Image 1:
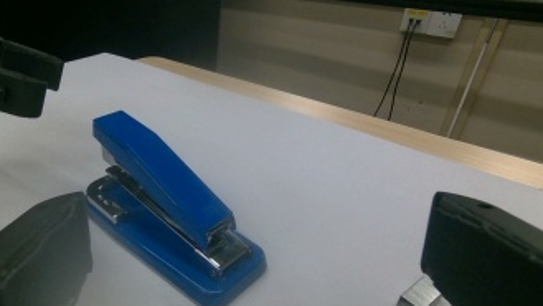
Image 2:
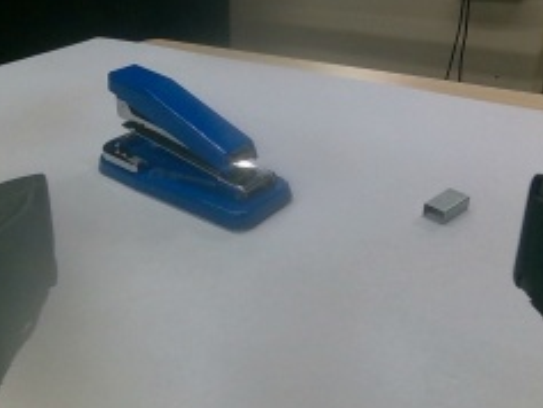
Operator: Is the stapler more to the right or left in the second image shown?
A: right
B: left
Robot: B
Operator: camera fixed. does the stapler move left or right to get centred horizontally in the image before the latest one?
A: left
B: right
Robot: B
